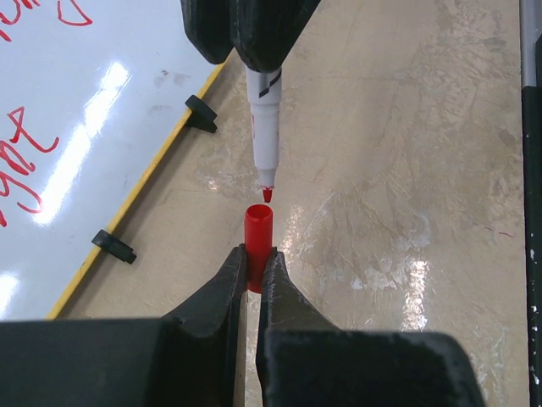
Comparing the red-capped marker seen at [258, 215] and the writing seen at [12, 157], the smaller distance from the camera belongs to the red-capped marker.
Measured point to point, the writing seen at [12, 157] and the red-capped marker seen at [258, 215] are 10 in apart.
